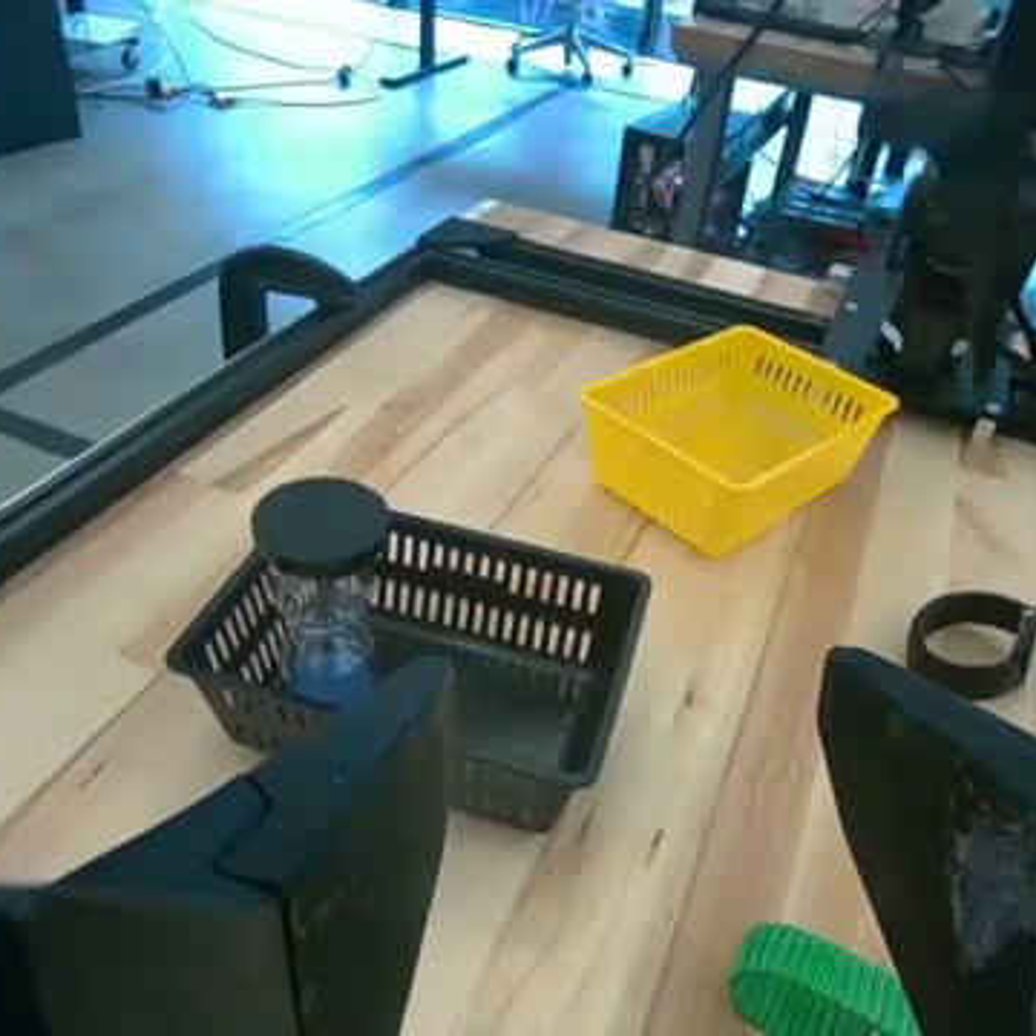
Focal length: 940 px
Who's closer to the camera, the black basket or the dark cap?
It looks like the dark cap is nearer.
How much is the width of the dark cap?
About 1.7 inches.
